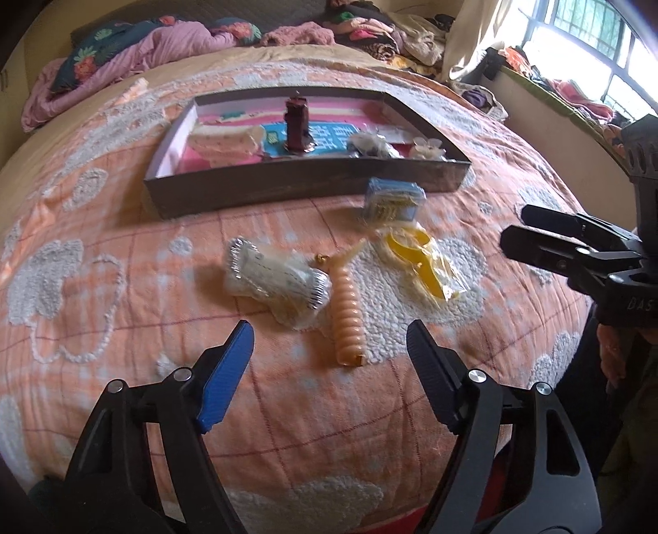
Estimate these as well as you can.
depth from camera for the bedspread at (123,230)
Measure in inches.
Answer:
about 6.4in
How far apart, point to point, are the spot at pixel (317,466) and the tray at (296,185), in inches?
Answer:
about 7.6in
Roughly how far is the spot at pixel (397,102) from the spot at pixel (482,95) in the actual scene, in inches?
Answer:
about 56.1in
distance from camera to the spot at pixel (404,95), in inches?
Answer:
about 18.8in
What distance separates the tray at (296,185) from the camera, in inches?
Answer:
about 7.6in
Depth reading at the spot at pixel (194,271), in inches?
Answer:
about 6.0in
